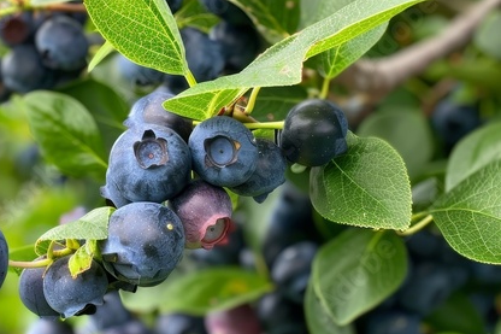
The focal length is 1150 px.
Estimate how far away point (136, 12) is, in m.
0.22
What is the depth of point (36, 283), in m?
0.23
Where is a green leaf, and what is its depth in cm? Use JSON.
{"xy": [294, 52], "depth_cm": 20.9}
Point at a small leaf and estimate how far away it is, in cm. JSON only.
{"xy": [127, 3], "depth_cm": 22.2}
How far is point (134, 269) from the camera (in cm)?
21.3
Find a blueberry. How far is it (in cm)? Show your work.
Position in the image: (143, 244)
Endpoints: (125, 281), (161, 205)
Size in pixels = √((161 - 125)² + (281 - 205)²) = 84 px
Actual size ≈ 1.6 cm
Distance = focal length × actual size / size in pixels = 1150 × 1.6 / 84 = 21.9 cm
